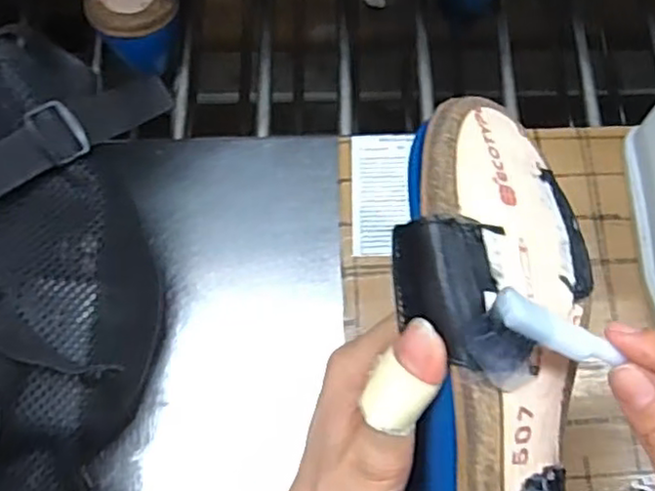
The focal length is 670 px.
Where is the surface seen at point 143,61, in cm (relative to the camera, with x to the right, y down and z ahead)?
(-13.3, -13.8, 51.4)

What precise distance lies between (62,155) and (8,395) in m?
0.119

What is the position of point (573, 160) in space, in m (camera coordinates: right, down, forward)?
(0.168, -0.058, 0.439)

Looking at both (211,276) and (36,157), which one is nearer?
(36,157)

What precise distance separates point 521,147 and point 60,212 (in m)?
0.243

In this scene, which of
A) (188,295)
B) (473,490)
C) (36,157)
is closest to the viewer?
(473,490)

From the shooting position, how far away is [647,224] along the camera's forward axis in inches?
15.77

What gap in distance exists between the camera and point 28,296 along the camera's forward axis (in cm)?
35.2

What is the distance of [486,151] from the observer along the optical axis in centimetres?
25.5

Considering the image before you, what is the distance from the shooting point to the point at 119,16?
19.19 inches

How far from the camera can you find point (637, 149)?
1.368 ft

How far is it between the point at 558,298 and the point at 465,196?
5.4 cm

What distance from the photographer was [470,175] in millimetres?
242

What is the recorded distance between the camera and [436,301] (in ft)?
0.742

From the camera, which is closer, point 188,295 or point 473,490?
point 473,490

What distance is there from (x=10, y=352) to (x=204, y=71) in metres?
0.582

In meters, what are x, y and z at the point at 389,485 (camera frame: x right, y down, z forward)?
(0.023, 0.084, 0.242)

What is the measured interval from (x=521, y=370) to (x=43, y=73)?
0.975 feet

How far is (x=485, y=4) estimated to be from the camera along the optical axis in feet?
1.711

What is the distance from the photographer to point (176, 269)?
43.7cm

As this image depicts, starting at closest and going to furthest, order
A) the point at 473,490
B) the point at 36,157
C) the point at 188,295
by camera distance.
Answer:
the point at 473,490
the point at 36,157
the point at 188,295
